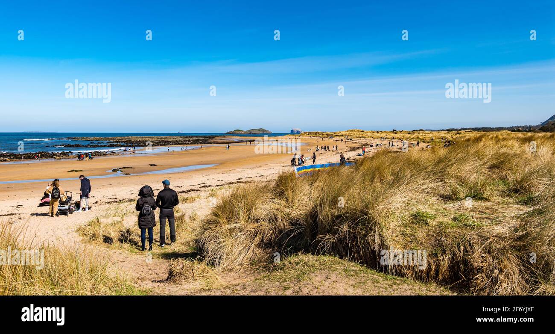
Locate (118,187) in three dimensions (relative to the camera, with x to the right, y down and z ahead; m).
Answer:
(-11.16, 1.41, 19.92)

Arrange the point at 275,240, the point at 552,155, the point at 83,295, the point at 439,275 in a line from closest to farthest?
1. the point at 83,295
2. the point at 439,275
3. the point at 275,240
4. the point at 552,155

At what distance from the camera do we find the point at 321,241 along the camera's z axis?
5.60 metres

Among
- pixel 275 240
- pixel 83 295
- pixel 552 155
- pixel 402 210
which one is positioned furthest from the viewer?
pixel 552 155

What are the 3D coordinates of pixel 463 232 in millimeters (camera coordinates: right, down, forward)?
(3040, 1059, 4633)

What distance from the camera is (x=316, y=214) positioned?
243 inches

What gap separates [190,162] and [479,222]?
36.0m

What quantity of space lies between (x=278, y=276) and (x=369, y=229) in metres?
1.79

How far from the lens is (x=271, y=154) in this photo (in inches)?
1916

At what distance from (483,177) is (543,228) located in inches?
159

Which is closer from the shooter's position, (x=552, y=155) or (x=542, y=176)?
(x=542, y=176)

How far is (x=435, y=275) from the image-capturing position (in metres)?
4.45

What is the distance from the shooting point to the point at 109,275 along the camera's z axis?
14.0ft

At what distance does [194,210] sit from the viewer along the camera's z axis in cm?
1119

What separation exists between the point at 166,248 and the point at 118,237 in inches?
77.6

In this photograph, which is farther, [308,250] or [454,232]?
[308,250]

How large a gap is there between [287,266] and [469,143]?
12.5 meters

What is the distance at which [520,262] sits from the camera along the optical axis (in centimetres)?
400

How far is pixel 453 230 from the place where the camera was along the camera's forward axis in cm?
471

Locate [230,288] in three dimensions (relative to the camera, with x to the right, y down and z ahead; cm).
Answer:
(-76, 195, 457)

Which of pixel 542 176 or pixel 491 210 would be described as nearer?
pixel 491 210

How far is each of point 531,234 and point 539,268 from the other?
0.51m
